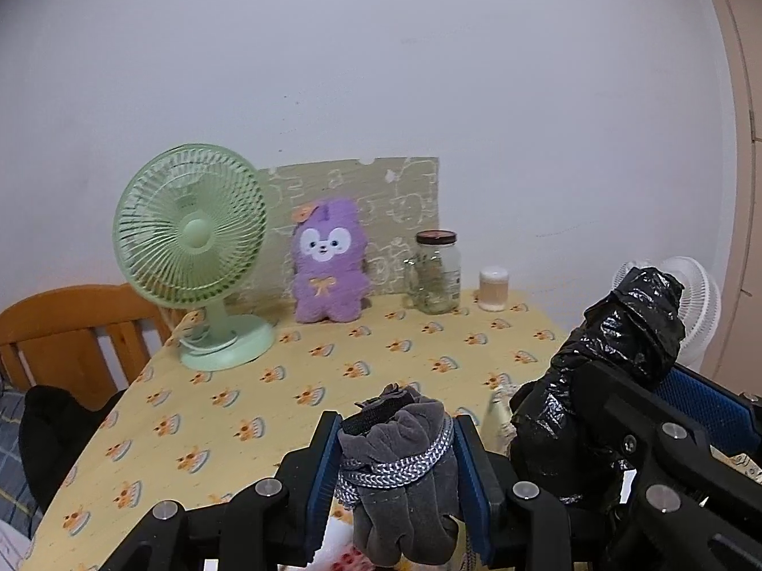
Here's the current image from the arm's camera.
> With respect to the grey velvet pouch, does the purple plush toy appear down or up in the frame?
up
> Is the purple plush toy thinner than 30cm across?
yes
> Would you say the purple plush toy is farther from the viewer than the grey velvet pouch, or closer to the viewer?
farther
